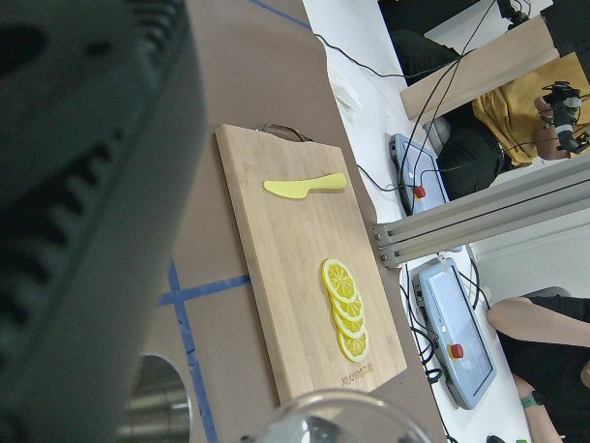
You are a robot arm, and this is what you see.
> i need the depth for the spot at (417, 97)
Around 127.4 centimetres
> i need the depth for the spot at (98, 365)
Around 6.9 centimetres
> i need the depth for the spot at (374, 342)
Around 57.1 centimetres
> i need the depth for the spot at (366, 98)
Around 111.5 centimetres
